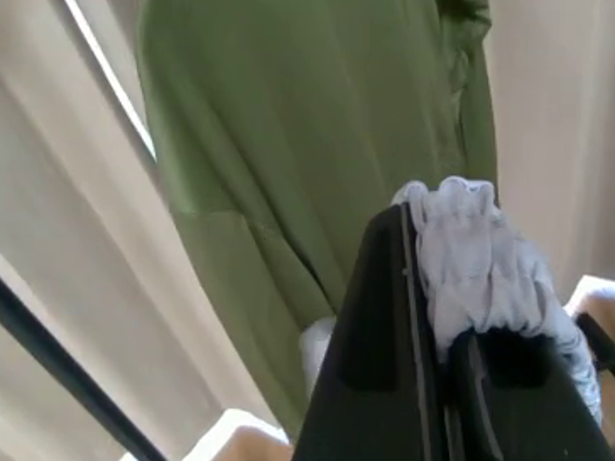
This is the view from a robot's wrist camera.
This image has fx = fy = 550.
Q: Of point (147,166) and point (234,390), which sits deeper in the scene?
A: Point (234,390)
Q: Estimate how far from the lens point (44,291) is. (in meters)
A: 0.740 m
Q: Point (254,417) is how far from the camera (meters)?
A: 1.076 m
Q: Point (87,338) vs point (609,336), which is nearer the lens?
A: Point (87,338)
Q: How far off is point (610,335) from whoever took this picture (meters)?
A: 1.033 m
